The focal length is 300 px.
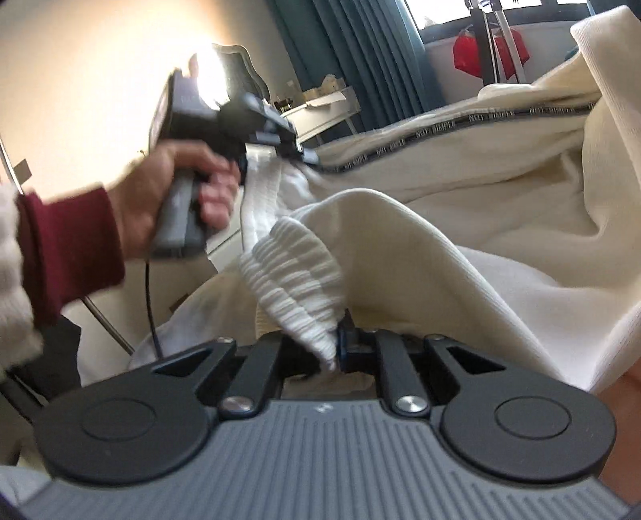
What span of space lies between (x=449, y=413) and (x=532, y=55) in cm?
163.5

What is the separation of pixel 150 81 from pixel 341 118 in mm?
1060

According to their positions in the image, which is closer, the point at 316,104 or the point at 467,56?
the point at 467,56

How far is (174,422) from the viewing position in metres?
0.05

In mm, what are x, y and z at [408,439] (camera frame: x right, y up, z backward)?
(15, -35, -46)

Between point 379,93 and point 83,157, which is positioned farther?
point 379,93

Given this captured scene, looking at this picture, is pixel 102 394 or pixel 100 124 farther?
pixel 100 124

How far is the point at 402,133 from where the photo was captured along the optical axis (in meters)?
0.25

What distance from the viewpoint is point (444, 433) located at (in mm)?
47

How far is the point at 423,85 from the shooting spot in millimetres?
1381

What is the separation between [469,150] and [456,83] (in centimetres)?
149.0

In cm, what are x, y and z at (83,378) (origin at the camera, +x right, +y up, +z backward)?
(-113.7, -60.4, -96.2)

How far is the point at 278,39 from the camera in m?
1.70

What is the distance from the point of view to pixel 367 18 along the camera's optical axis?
1303 mm

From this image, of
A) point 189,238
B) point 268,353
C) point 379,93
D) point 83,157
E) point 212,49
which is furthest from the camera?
point 379,93

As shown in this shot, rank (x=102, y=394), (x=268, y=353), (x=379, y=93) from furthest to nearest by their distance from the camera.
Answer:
1. (x=379, y=93)
2. (x=268, y=353)
3. (x=102, y=394)

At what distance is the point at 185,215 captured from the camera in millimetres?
231

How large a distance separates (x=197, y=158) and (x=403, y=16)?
1.59m

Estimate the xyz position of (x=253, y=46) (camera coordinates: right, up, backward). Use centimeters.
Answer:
(-46.5, 131.2, -156.9)

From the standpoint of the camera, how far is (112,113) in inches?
41.41

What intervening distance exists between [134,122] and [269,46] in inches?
41.95

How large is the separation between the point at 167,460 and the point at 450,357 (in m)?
0.07

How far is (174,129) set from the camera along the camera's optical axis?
0.24m
